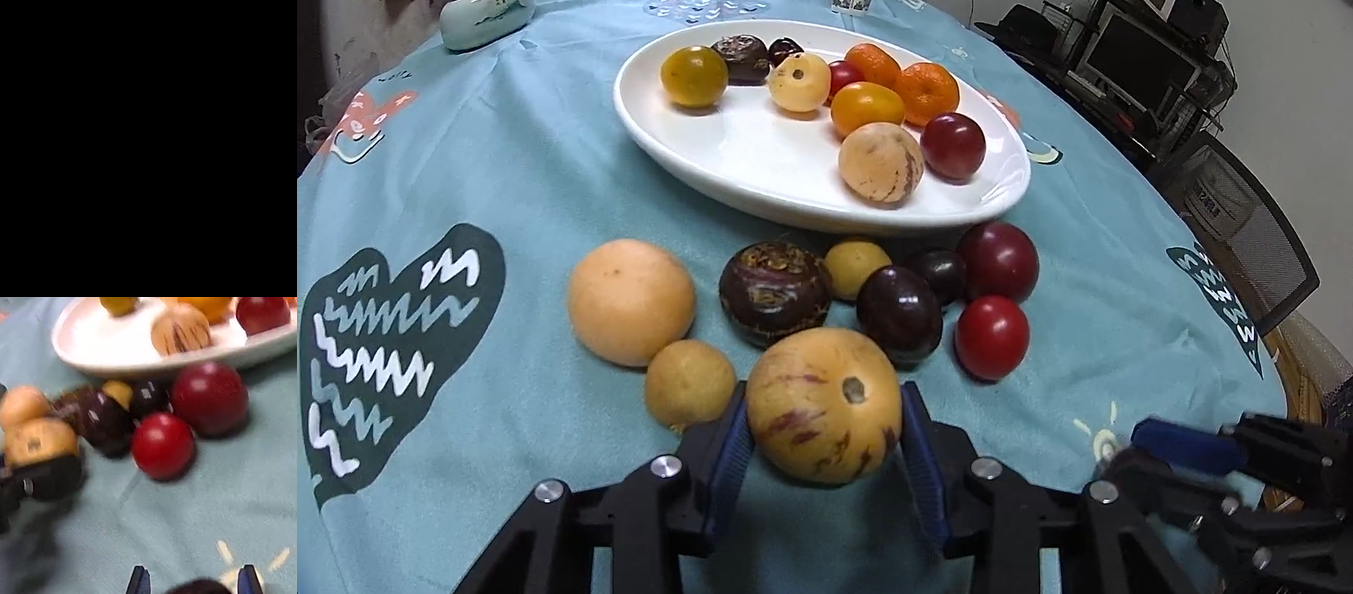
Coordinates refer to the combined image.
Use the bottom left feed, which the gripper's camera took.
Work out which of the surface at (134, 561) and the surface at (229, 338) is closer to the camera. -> the surface at (134, 561)
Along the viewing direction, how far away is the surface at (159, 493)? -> 17 centimetres
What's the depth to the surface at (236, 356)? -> 19 centimetres
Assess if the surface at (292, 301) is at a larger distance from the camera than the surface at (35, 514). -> yes
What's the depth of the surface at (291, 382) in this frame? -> 19 centimetres
